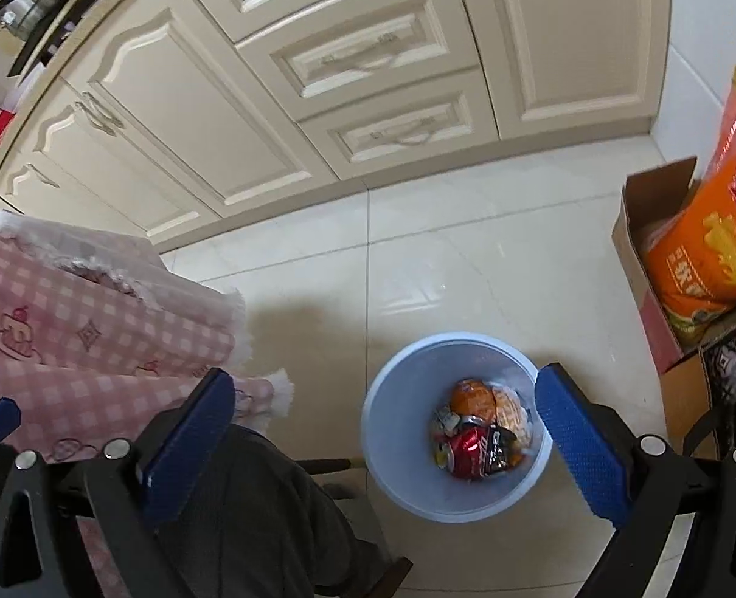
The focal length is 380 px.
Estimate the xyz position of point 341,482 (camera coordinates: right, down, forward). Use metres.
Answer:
(-0.059, 0.394, 0.735)

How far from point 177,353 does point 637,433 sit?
0.747 meters

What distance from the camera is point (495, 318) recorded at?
28.86 inches

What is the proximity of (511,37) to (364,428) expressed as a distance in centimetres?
68.9

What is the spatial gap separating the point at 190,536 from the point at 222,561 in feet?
0.103

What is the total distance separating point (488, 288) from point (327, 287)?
1.281ft

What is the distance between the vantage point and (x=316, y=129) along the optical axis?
754mm

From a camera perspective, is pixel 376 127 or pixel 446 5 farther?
pixel 376 127

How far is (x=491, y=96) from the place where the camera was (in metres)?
0.651

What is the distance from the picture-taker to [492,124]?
2.365ft

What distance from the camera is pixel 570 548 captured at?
1.668 ft

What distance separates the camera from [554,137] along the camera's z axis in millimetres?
752

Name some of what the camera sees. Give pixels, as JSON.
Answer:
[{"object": "cardboard box", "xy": [650, 278]}]

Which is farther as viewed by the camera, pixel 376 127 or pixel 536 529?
pixel 376 127

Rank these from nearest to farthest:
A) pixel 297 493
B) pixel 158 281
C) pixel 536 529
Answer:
pixel 297 493
pixel 158 281
pixel 536 529

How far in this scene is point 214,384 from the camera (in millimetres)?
103

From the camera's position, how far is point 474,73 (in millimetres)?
598

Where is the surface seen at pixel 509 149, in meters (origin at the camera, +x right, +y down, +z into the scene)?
(0.339, -0.355, 0.804)
